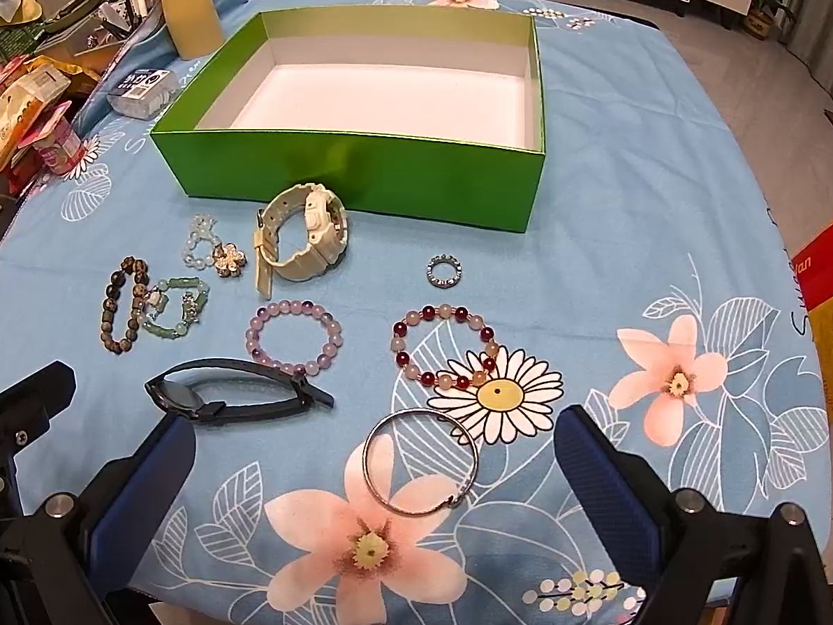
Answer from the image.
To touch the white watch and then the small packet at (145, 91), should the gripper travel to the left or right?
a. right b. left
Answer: b
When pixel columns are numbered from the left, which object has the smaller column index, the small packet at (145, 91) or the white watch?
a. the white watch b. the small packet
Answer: b
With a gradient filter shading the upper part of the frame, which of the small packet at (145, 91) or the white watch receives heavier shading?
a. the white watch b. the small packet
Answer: b
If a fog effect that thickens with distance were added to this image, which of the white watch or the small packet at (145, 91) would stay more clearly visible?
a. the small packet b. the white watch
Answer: b
